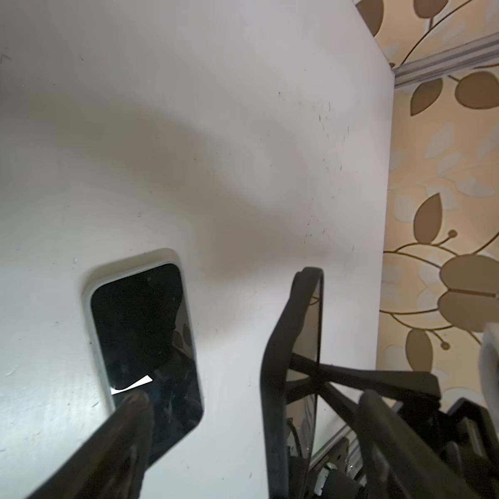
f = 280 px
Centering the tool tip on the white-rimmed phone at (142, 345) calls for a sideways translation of 8.4 cm left.
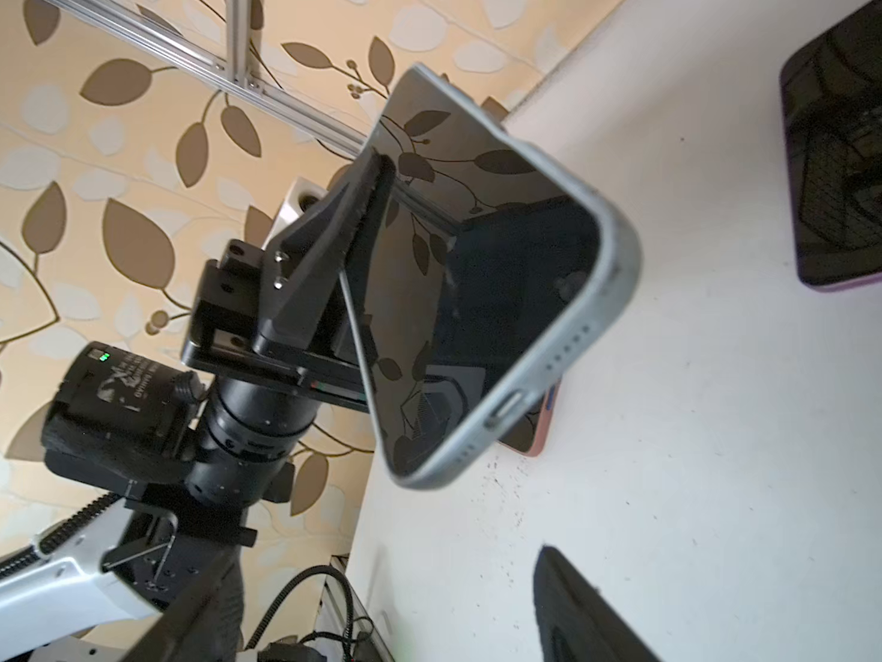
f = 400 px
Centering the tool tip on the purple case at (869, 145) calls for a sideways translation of 24.0 cm right.
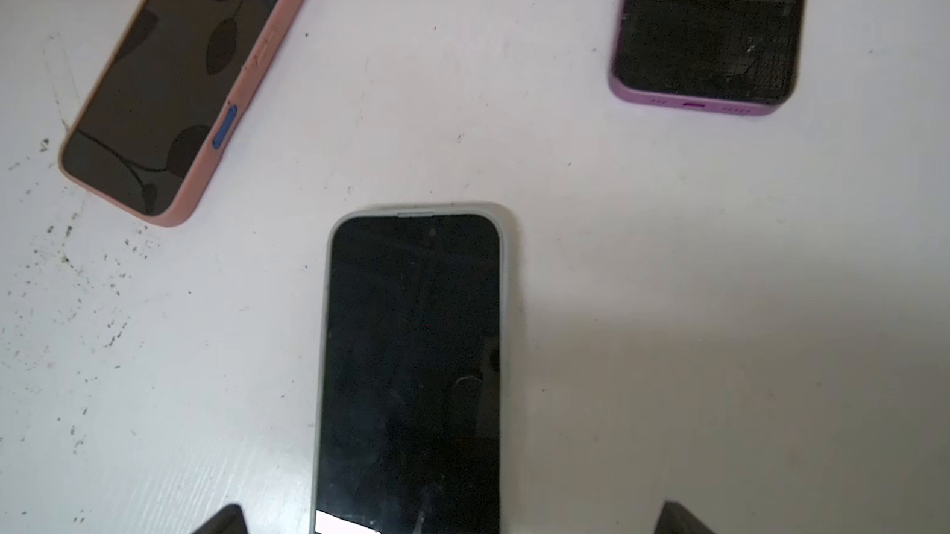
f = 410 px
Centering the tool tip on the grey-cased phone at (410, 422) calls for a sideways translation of 1.4 cm left.
